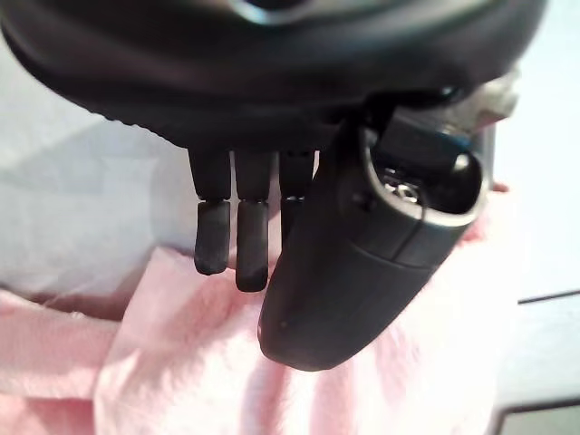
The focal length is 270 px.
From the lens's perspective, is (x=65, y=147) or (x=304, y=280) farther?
(x=65, y=147)

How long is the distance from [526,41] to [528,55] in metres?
0.114

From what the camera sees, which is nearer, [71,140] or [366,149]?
[366,149]

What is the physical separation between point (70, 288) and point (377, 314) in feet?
0.709

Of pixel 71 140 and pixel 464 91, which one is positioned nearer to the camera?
pixel 464 91

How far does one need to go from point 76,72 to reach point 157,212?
0.121 m

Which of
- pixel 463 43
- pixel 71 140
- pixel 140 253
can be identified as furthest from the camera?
pixel 140 253

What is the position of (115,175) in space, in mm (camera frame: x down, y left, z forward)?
(-29, 98, 153)

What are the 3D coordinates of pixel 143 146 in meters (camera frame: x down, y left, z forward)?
(-0.043, 0.077, 0.144)

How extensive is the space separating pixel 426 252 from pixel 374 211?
0.045ft

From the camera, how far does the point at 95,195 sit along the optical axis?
0.523ft

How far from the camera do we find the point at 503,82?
1.91 inches

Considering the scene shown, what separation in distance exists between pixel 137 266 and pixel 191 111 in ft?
0.509

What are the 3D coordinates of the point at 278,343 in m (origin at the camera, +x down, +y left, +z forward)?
(0.037, 0.004, 0.086)

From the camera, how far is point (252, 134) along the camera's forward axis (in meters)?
0.069

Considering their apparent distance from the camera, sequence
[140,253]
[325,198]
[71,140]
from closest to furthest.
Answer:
[325,198]
[71,140]
[140,253]

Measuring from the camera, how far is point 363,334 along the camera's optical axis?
2.81 inches

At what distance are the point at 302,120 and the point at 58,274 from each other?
21.1 centimetres

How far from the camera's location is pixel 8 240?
0.179 metres

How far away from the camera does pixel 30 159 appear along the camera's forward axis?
0.488ft

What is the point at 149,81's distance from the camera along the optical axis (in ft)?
0.164

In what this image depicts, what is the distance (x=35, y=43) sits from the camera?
4.8cm

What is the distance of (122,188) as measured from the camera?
0.157 m
